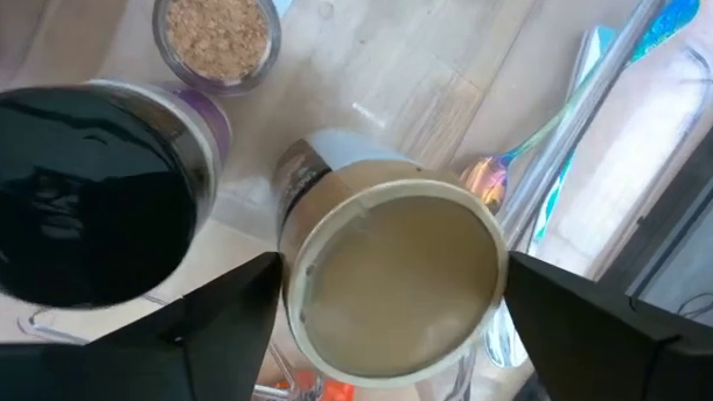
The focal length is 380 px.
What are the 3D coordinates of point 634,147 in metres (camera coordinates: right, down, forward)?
(0.180, -0.034, 0.243)

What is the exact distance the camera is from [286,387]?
0.22 meters

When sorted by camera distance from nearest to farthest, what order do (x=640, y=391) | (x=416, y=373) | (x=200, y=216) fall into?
(x=640, y=391) < (x=200, y=216) < (x=416, y=373)

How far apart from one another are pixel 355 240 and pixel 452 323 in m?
0.04

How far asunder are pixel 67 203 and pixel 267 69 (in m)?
0.08

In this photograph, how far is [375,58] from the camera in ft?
0.61

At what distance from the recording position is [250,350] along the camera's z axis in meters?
0.08

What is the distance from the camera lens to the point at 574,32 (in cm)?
20.9

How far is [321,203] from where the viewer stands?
9.8 centimetres

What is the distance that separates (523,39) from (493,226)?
0.15 metres

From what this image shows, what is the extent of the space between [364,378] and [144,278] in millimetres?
63

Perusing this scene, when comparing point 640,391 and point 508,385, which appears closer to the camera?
point 640,391

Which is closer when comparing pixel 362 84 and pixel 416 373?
pixel 416 373

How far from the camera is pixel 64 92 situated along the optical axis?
64mm

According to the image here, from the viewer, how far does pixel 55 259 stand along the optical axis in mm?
71

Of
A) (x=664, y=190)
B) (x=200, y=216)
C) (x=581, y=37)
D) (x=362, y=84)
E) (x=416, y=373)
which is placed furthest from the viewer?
(x=664, y=190)

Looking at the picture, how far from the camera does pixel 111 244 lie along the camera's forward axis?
0.07 metres

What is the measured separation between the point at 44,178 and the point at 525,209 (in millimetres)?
233

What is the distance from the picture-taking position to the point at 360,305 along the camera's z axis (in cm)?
9.9

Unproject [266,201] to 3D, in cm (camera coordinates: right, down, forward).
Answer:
(-4.6, 0.0, 19.2)

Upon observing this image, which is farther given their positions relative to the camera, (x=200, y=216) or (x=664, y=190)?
(x=664, y=190)

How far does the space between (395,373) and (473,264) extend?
0.125ft

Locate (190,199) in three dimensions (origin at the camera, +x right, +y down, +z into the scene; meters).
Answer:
(-0.034, 0.000, 0.076)
